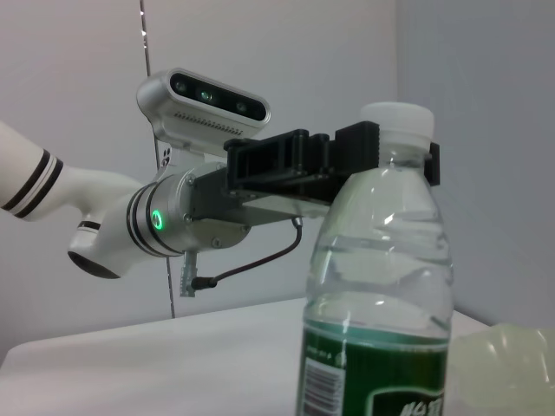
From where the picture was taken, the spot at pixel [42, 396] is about 56.3 centimetres away.
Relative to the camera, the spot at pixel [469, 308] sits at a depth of 75.7 centimetres.
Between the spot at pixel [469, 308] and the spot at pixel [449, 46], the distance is 37.2 centimetres.
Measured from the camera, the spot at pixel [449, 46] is 74.2 centimetres away.
